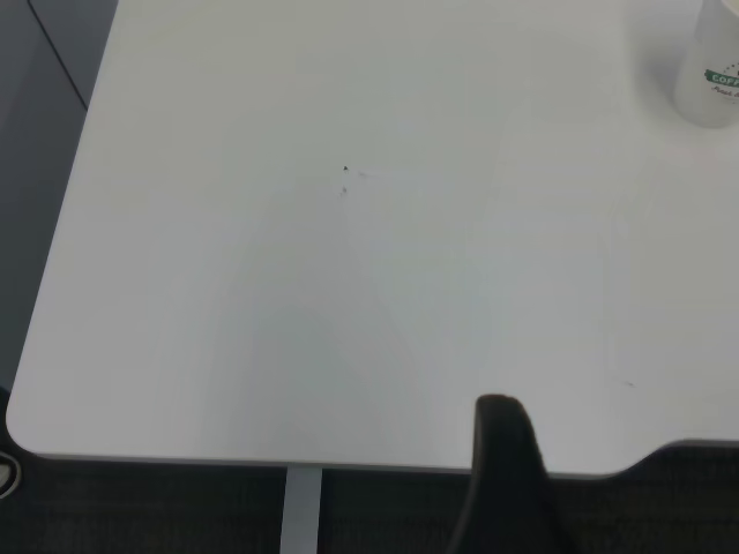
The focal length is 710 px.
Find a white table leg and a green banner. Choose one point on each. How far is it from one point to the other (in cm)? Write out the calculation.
White table leg: at (301, 510), depth ≈ 129.3 cm
Green banner: at (722, 80), depth ≈ 55.7 cm
Gap across the image ≈ 70.1 cm
Depth gap = 129.3 − 55.7 = 73.6 cm
Distance = √(gap across the image² + depth gap²) = √(70.1² + 73.6²) = 101.6 cm
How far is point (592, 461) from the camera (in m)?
0.48
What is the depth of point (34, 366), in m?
0.51
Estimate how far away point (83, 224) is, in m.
0.57
